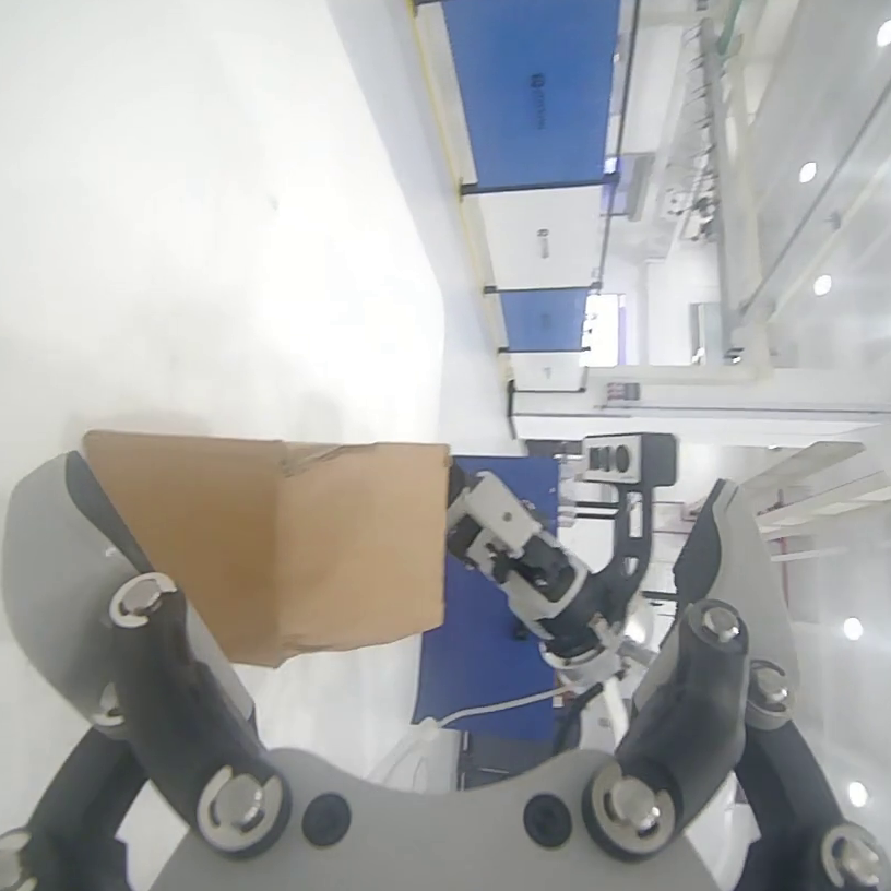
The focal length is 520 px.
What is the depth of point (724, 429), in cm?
553.5
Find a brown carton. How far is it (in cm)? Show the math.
Pixel: (297, 548)
Edges: (258, 664), (267, 441)
Span in pixels = sqrt((267 - 258)^2 + (664 - 441)^2) = 223 px
Physical span: about 7.5 cm
Depth = focal length * physical span / span in pixels = 520 * 7.5 / 223 = 17.5 cm
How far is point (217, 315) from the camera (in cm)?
26.0
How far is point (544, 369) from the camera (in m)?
6.05
